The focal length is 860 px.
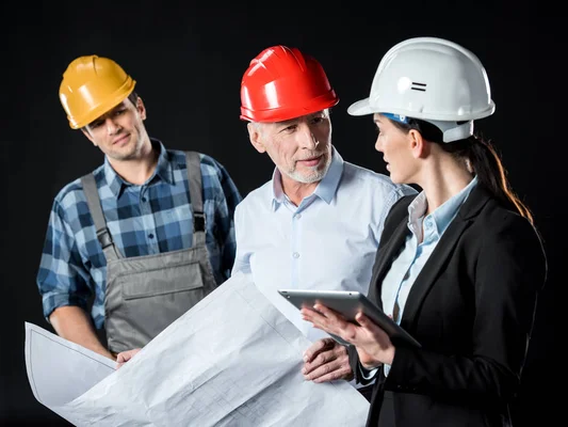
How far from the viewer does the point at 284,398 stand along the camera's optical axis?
2066mm

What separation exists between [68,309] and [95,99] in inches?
31.9

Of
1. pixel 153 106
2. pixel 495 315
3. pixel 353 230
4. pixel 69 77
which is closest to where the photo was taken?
pixel 495 315

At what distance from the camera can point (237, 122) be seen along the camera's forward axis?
4.76m

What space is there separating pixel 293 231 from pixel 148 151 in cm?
95

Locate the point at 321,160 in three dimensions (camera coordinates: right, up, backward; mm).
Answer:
(112, 158, -2579)

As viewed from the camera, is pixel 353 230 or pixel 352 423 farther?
pixel 353 230

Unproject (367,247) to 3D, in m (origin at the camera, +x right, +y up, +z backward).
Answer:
(0.24, -0.10, -2.52)

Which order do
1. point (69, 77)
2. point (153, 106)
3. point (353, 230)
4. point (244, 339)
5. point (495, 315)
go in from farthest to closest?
point (153, 106) → point (69, 77) → point (353, 230) → point (244, 339) → point (495, 315)

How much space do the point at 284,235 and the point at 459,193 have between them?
843 millimetres

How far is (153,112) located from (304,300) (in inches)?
127

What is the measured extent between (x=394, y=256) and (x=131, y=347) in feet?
5.04

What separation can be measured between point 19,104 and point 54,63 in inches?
12.0

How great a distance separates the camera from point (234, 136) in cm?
476

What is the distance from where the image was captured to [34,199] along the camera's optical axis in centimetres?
487

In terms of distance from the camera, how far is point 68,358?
7.01 feet

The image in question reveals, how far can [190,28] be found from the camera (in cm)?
470

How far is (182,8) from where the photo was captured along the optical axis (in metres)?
4.68

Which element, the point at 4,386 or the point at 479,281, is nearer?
the point at 479,281

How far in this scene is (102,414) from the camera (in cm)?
202

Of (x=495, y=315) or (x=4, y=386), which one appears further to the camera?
(x=4, y=386)

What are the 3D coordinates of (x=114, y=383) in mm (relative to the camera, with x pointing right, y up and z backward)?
(-391, -392, -1979)

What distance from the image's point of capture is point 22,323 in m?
5.03
